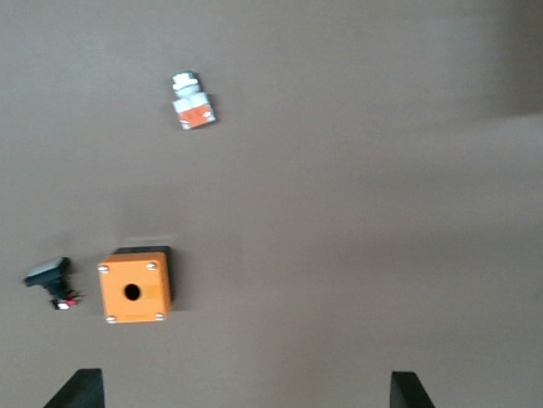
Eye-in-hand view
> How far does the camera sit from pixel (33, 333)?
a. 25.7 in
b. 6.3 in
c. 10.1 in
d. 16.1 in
a
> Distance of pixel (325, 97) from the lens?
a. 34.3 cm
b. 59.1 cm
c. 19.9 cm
b
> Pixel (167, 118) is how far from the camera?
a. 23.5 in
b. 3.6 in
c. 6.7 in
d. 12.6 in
a
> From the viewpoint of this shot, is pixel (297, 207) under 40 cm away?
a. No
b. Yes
a
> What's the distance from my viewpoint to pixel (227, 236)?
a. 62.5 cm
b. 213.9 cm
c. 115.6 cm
a
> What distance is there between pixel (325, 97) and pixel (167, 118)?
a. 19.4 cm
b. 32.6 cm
a
